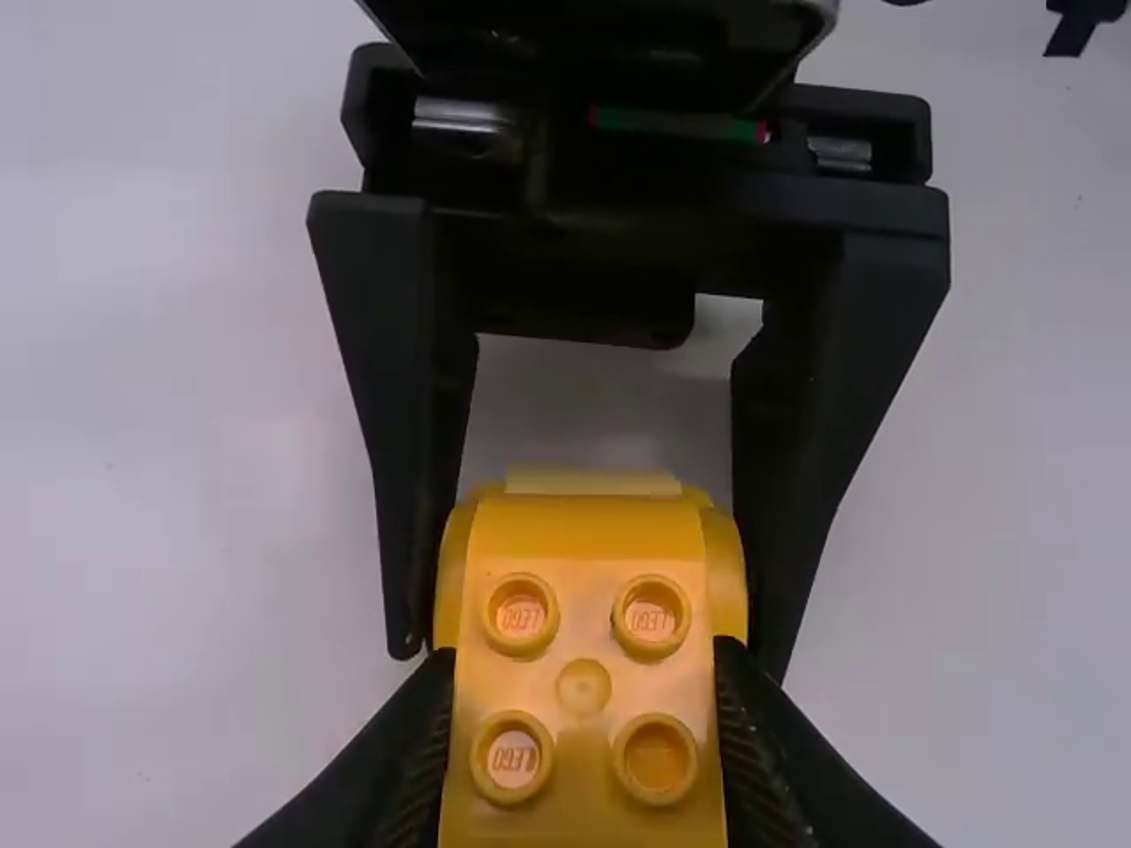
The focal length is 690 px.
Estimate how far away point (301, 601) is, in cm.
15.1
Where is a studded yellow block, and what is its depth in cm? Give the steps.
Location: (587, 590)
Edges: (456, 659), (711, 659)
Span in pixels = 711 - 456 = 255 px
Real span ≈ 3.1 cm
Distance = focal length · real span / span in pixels = 690 · 3.1 / 255 = 8.4 cm
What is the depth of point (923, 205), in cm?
10.9
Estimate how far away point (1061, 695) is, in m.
0.14
